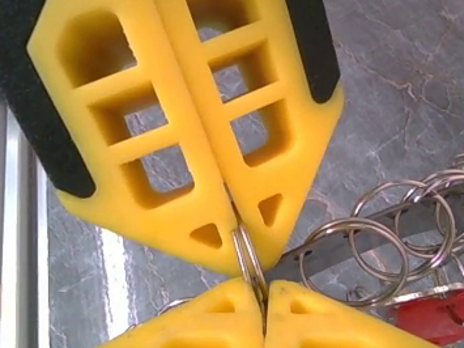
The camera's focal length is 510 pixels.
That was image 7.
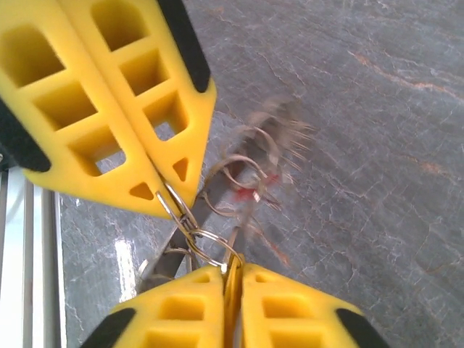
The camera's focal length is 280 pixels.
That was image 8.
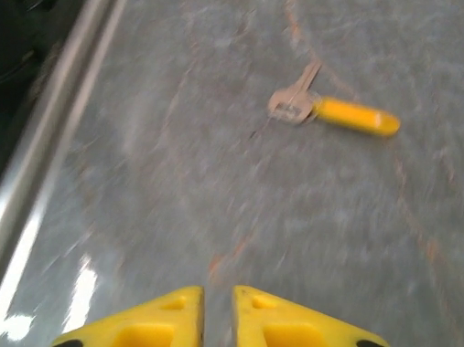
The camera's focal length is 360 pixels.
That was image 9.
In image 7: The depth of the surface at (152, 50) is 8 cm.
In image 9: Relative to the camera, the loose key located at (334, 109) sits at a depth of 20 cm.
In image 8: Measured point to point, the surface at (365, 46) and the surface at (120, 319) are 41 cm apart.
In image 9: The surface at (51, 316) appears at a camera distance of 15 cm.
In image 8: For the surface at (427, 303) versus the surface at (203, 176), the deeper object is the surface at (203, 176).
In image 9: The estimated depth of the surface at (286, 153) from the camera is 19 cm.
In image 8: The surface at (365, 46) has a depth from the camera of 37 cm.
